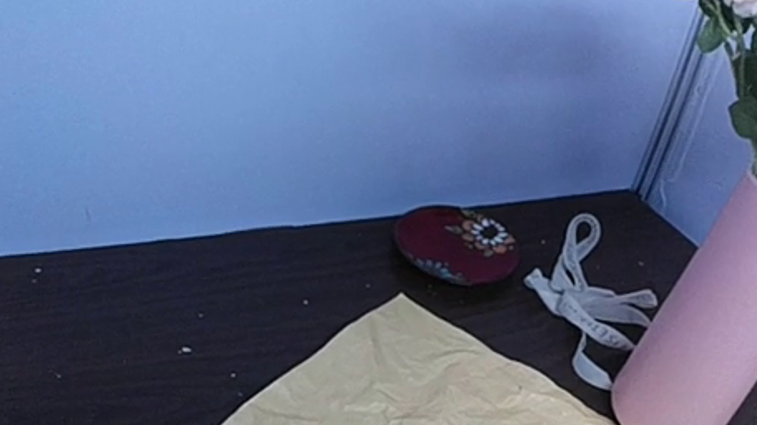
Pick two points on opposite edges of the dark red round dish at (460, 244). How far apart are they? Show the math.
Actual size: about 15.5 cm
Opposite edges: (399, 221), (515, 268)
Apparent size = sqrt((515 - 399)^2 + (268 - 221)^2) = 125 px
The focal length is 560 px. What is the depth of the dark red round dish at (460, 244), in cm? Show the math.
Distance from the camera = focal length * actual size / apparent size = 560 * 15.5 / 125 = 69.4 cm
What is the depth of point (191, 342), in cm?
47.6
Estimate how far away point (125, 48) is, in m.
0.475
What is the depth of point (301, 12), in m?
0.548
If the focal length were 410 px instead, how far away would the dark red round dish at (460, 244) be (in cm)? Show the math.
Distance from the camera = focal length * actual size / apparent size = 410 * 15.5 / 125 = 50.8 cm
